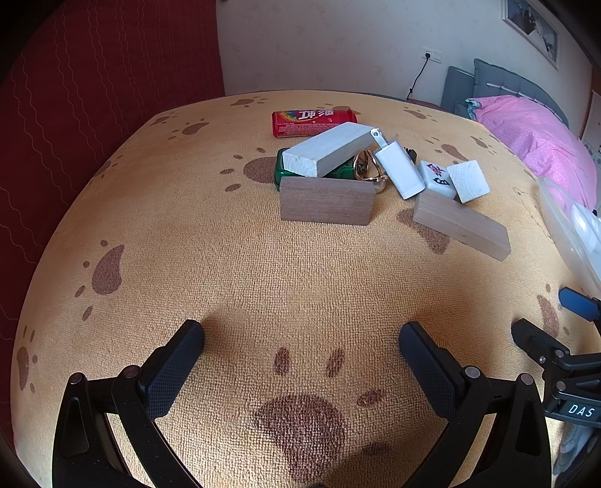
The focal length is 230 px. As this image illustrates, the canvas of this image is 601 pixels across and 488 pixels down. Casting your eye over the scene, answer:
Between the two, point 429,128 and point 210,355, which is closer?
point 210,355

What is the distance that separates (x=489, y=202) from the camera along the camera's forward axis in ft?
0.592

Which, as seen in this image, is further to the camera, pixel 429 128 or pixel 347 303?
pixel 429 128

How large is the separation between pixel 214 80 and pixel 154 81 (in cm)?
70.1

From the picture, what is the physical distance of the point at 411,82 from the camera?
44.39 inches

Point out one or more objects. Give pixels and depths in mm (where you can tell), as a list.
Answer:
- long light wooden block [460, 225]: 139 mm
- yellow carpet [225, 244]: 144 mm
- small white block [468, 181]: 137 mm
- gold metal ring [370, 171]
- mahjong tile [436, 178]: 162 mm
- red tin [314, 122]: 211 mm

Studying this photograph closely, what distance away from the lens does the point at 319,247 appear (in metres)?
0.142

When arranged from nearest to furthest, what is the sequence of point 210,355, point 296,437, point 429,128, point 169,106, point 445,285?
point 296,437
point 210,355
point 445,285
point 429,128
point 169,106

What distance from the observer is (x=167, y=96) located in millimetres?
457

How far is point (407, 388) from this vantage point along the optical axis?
0.301ft

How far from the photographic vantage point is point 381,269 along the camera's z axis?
0.133 metres

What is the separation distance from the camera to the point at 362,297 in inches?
4.82

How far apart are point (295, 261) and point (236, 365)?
67 millimetres

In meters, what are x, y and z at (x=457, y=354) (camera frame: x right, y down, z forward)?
(0.087, 0.056, 0.099)

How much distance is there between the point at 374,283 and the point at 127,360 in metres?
0.151

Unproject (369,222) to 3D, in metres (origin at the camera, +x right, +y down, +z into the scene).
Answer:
(0.048, -0.023, 0.155)

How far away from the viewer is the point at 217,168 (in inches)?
7.77

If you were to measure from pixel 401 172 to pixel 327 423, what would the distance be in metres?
0.165
